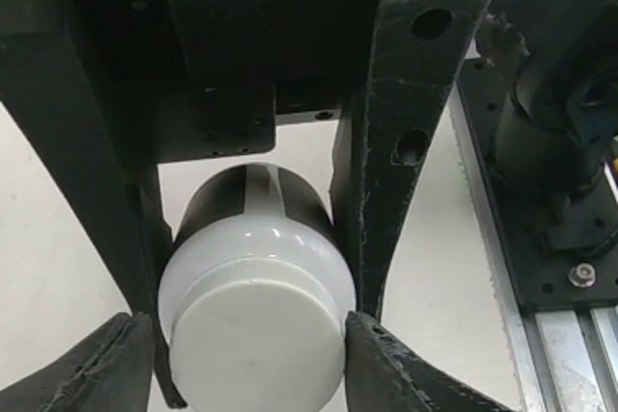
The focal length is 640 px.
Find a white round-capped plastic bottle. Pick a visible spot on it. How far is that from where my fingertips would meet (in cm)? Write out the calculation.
Where the fingertips would meet: pixel (244, 329), depth: about 14.9 cm
White round-capped plastic bottle: pixel (255, 285), depth: about 13.6 cm
Forward = object depth - fingertip depth = 13.6 - 14.9 = -1.3 cm
Right of the fingertips: about 0.2 cm
Down from the fingertips: about -1.1 cm
Total distance = sqrt(forward^2 + right^2 + down^2) = sqrt((-1.3)^2 + 0.2^2 + (-1.1)^2) = 1.7 cm
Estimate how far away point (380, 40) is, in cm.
12.4
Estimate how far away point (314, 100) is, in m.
0.18
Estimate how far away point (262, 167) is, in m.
0.19
